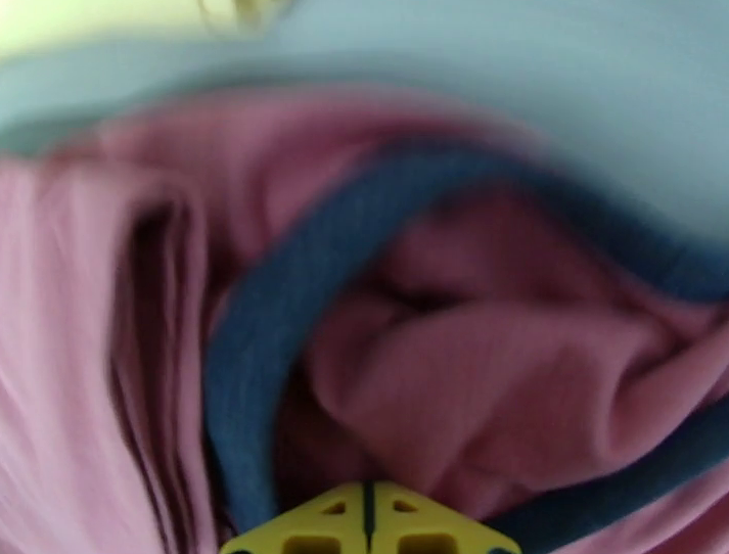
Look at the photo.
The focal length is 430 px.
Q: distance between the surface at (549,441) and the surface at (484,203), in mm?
51
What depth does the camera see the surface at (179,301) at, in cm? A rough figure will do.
8
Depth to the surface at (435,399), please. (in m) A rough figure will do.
0.08
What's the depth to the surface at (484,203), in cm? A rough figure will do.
8
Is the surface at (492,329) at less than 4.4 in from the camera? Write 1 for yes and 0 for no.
1
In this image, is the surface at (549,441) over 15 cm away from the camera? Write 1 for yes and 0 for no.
0
